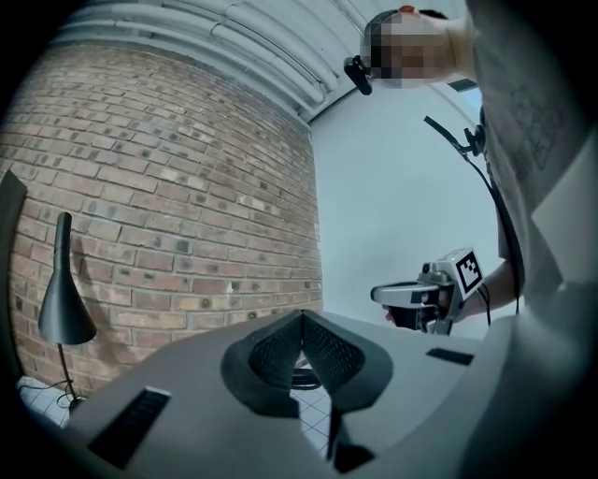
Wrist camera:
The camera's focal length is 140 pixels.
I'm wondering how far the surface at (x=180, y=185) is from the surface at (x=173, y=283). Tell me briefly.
Best guess: 33.0 centimeters.

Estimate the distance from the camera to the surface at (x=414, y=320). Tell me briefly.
Roughly 18.4 centimeters from the viewpoint.

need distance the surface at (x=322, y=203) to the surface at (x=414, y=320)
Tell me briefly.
Around 85.2 centimeters, point to point.

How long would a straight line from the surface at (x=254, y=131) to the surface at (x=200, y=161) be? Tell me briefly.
~41.9 centimeters

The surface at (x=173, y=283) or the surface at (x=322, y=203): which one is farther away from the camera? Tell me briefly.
Farther: the surface at (x=322, y=203)

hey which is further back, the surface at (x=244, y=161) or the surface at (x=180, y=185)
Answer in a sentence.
The surface at (x=244, y=161) is the more distant one.

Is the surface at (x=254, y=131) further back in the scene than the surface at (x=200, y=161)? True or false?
true

